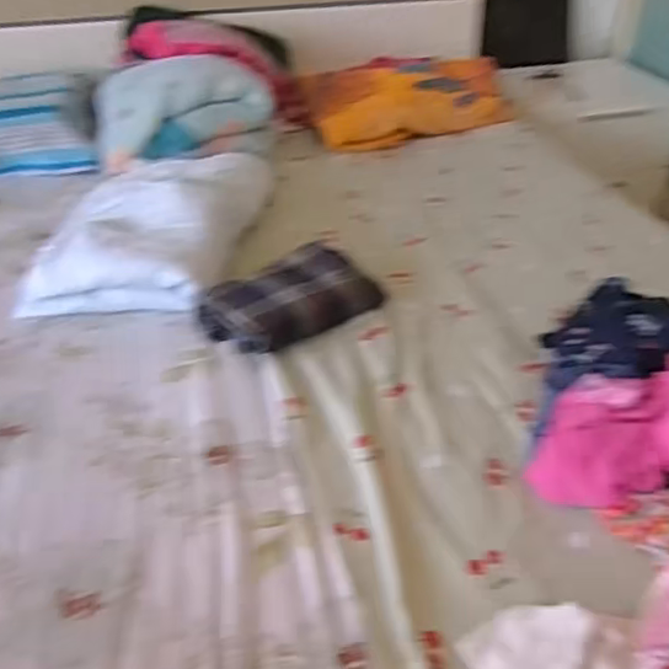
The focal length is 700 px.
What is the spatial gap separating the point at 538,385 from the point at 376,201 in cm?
63.1

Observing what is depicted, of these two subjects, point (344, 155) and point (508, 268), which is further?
point (344, 155)

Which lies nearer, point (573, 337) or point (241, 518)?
point (241, 518)

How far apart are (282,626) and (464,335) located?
576mm

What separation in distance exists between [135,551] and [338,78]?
132.5 cm

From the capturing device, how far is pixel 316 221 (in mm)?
1396

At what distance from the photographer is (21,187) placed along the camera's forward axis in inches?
59.87

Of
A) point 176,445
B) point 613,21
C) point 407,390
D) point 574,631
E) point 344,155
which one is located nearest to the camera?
point 574,631

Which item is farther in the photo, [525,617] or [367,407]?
[367,407]

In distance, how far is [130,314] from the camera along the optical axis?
3.742ft

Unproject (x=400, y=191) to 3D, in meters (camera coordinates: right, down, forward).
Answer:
(0.136, -0.299, 1.526)

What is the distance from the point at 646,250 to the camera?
1318 mm

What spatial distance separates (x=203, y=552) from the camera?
0.74m

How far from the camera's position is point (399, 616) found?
67.9 centimetres

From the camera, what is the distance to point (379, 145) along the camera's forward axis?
1.75m

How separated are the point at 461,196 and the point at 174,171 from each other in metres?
0.59

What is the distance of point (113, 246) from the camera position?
1.11 metres

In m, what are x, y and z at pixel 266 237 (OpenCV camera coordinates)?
(-0.129, -0.179, 1.331)

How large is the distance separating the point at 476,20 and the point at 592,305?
1.43m

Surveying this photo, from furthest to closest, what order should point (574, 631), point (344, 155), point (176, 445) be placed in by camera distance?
point (344, 155)
point (176, 445)
point (574, 631)

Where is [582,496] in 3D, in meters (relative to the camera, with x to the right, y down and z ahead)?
(0.281, 0.185, 0.804)

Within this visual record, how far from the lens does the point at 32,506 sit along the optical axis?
0.78 meters

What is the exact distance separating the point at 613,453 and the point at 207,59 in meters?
1.17
